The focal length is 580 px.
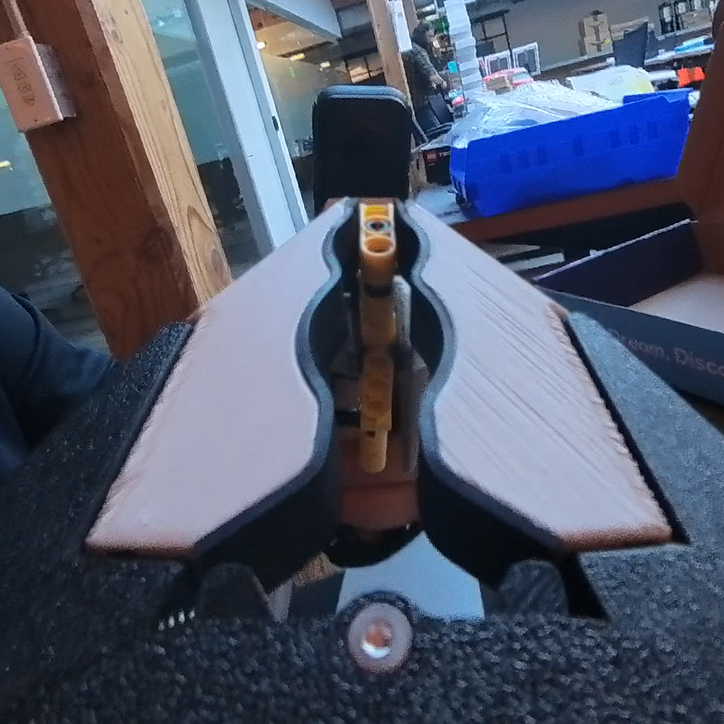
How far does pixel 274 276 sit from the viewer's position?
105 mm

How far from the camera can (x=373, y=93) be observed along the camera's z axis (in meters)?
0.247

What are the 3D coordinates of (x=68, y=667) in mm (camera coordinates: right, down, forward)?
(-26, 26, 59)

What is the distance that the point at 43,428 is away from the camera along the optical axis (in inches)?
16.56

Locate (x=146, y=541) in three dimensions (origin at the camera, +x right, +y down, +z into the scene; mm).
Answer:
(-23, 18, 69)

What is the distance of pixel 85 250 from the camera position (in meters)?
0.924

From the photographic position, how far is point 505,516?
0.069 m

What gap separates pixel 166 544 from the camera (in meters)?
0.068

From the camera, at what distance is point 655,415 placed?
0.080m

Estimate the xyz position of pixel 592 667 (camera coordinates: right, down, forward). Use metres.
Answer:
(0.020, 0.025, 0.054)

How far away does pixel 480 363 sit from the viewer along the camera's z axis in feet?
0.288

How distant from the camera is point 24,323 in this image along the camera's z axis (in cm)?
41.2
